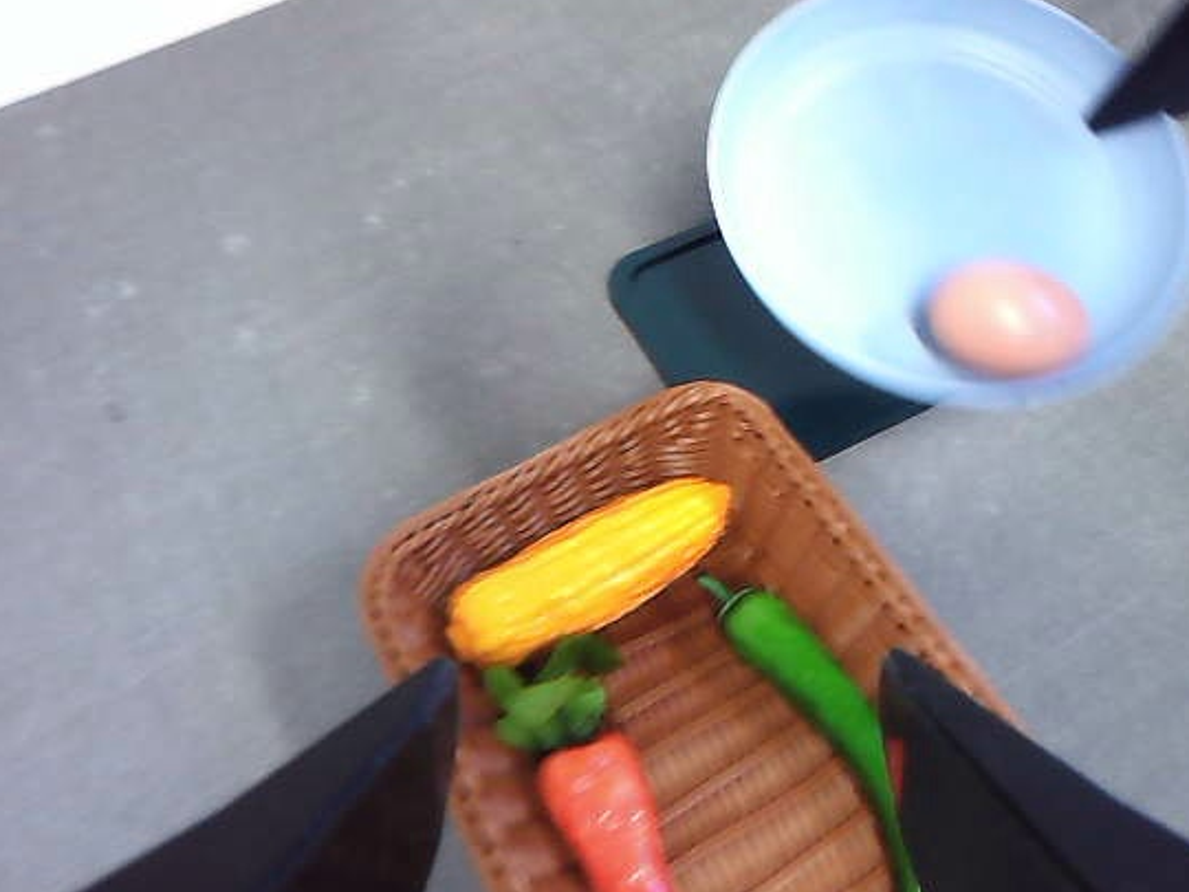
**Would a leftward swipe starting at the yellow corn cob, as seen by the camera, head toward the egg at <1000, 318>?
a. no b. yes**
a.

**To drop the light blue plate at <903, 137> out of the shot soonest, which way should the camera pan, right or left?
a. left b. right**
a.

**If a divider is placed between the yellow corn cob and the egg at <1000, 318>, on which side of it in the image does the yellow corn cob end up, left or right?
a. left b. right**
a.

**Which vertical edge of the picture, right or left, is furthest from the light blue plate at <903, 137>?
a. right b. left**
b.

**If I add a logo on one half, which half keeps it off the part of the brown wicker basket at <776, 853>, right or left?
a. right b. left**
b.

